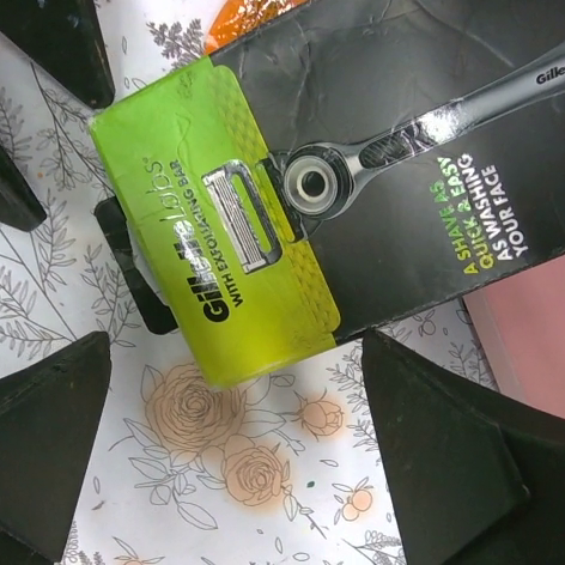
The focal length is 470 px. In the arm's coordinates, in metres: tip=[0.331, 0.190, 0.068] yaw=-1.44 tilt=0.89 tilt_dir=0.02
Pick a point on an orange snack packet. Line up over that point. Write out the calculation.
Orange snack packet: at (248, 8)
Where the gripper would land: (234, 342)
Offset right in the picture ≈ 0.009 m
Offset up in the picture ≈ 0.130 m
Picture right, in the arm's axes = (cos(yaw), sin(yaw)) = (cos(-1.44), sin(-1.44)) = (0.130, -0.991)
Picture up, in the arm's axes = (-sin(yaw), cos(yaw)) = (0.991, 0.130)
Move = offset right × picture right + offset up × picture up = 0.009 × (0.130, -0.991) + 0.130 × (0.991, 0.130) = (0.130, 0.008) m
New position = tip + move = (0.331, 0.190) + (0.130, 0.008) = (0.461, 0.198) m
Distance to move = √(0.130² + 0.008²) = 0.130 m
Lined up already (within 0.02 m)? 0.130 ≥ 0.02, so no
